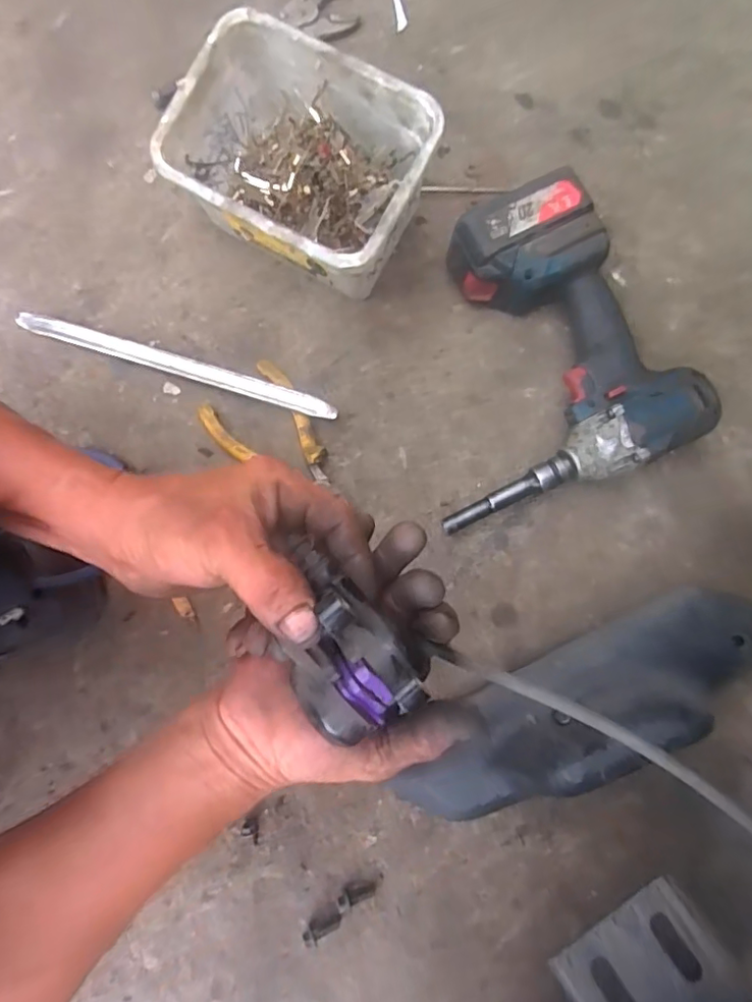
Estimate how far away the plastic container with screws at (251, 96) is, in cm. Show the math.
Edges: (175, 88), (412, 216)
Physical size across the line of sight ≈ 22.4 cm
Apparent size = √((412 - 175)² + (216 - 88)²) = 269 px
Focal length ≈ 580 px
Depth = focal length × physical size / apparent size = 580 × 22.4 / 269 = 48.3 cm
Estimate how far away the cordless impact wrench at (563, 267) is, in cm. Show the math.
Edges: (563, 168), (563, 484)
Physical size across the line of sight ≈ 26.3 cm
Apparent size = 484 - 168 = 316 px
Depth = focal length × physical size / apparent size = 580 × 26.3 / 316 = 48.3 cm
